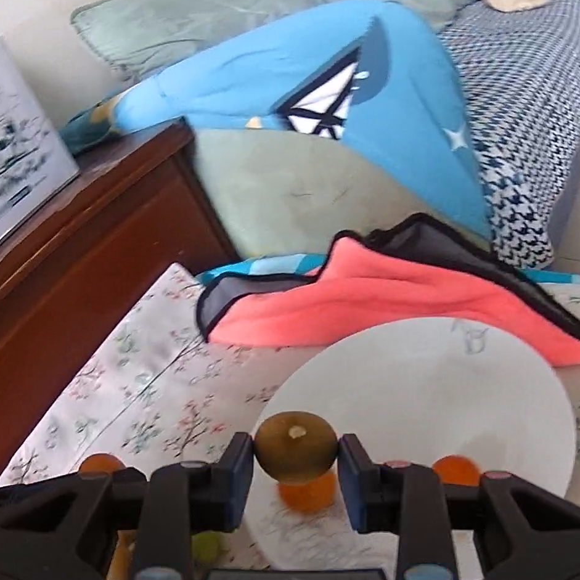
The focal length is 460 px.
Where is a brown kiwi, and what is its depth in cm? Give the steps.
Pixel: (293, 443)
Edge pixels: (295, 412), (295, 483)
Apparent size = 483 - 412 = 71 px
Real size ≈ 2.3 cm
Distance from the camera = focal length × real size / apparent size = 460 × 2.3 / 71 = 14.9 cm
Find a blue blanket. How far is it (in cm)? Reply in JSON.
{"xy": [355, 73], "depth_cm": 31.6}
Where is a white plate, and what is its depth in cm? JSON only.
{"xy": [427, 390], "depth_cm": 29.5}
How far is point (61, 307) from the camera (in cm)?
41.4
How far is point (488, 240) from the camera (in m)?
0.395
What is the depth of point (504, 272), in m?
0.316
